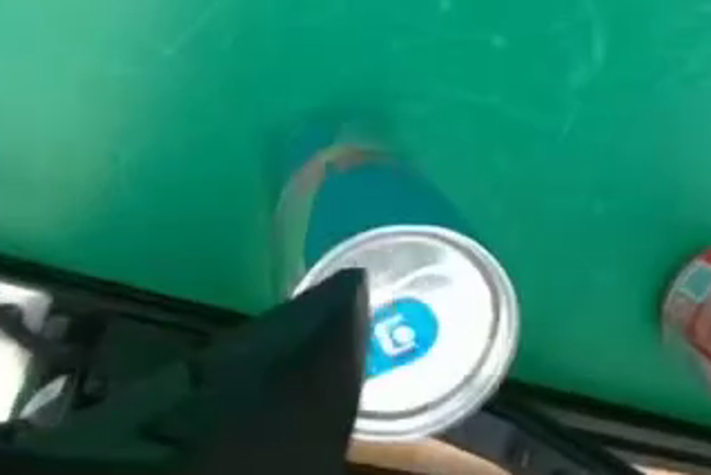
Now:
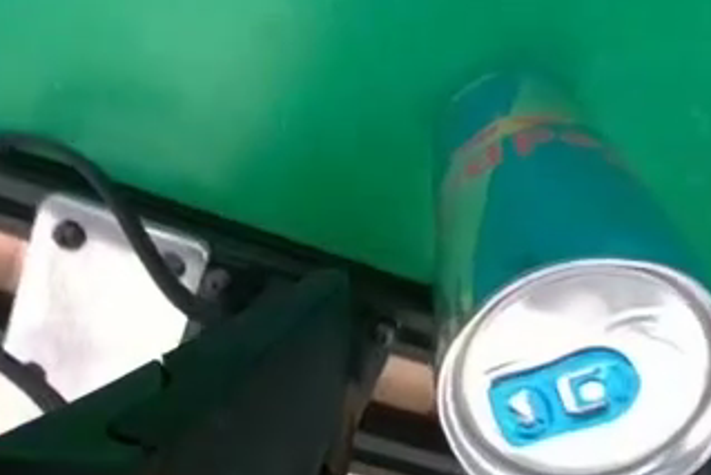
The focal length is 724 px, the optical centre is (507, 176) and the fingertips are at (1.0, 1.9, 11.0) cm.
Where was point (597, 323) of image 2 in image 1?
[401, 279]
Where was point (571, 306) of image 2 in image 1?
[381, 268]
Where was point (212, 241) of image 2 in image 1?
[53, 290]
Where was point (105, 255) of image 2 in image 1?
out of view
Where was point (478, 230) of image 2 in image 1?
[306, 231]
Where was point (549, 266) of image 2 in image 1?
[360, 234]
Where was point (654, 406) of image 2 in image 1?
[451, 343]
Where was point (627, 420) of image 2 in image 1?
[433, 356]
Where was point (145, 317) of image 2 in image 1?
out of view
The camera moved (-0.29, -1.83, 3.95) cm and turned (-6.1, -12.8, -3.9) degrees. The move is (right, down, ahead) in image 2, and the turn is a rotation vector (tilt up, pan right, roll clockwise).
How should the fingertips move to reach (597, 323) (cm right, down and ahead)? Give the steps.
Same point in image 1: (401, 279)
Lens distortion: small
Without the rotation = (401, 279) rotated by (6.1, 12.8, 3.9) degrees = (560, 199)
Parallax in y = 199 − 323 = -124 px
Pixels from centre = 199 − 176 = 23 px
Depth = (focal length × move down − pixels from centre × move ahead) ÷ parallax = (724 × (-1.83) − 23 × 3.95) ÷ (-124) = (-1324.92 − 90.85) ÷ (-124) = -1415.77 ÷ (-124) = 11.4 cm
Right of the camera = (x − centre x) × depth ÷ focal length = (597 − 507) × 11.4 ÷ 724 = 1.4 cm
Down from the camera = (y − centre y) × depth ÷ focal length = (323 − 176) × 11.4 ÷ 724 = 2.3 cm
From the fingertips = (right, down, depth) − fingertips = (1.4, 2.3, 11.4) − (1.0, 1.9, 11.0) = (0.4, 0.4, 0.4) cm
Between the fingers? yes
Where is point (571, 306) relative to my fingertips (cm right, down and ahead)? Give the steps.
Same point in image 1: (381, 268)
Lens distortion: small
Without the rotation = (381, 268) rotated by (6.1, 12.8, 3.9) degrees = (541, 186)
Parallax in y = 186 − 306 = -120 px
Pixels from centre = 186 − 176 = 10 px
Depth = (focal length × move down − pixels from centre × move ahead) ÷ parallax = (724 × (-1.83) − 10 × 3.95) ÷ (-120) = (-1324.92 − 39.5) ÷ (-120) = -1364.42 ÷ (-120) = 11.4 cm
Right of the camera = (x − centre x) × depth ÷ focal length = (571 − 507) × 11.4 ÷ 724 = 1.0 cm
Down from the camera = (y − centre y) × depth ÷ focal length = (306 − 176) × 11.4 ÷ 724 = 2.0 cm
From the fingertips = (right, down, depth) − fingertips = (1.0, 2.0, 11.4) − (1.0, 1.9, 11.0) = (0.0, 0.1, 0.4) cm
Between the fingers? yes
